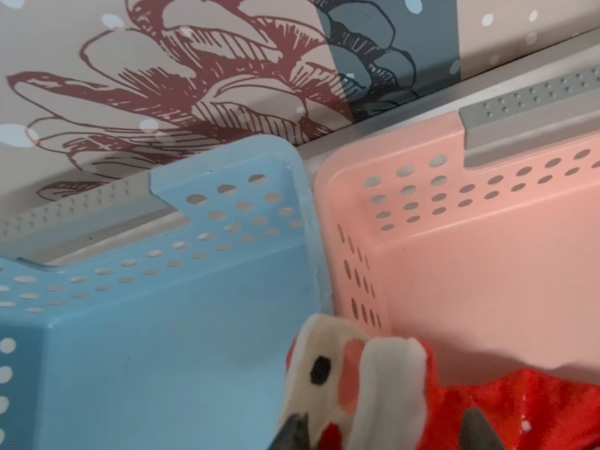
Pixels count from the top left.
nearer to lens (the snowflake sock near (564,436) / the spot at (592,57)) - the snowflake sock near (564,436)
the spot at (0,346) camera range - 25 centimetres
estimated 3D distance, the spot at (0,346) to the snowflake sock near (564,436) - 30 centimetres
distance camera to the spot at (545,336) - 16 centimetres
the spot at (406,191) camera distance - 16 centimetres
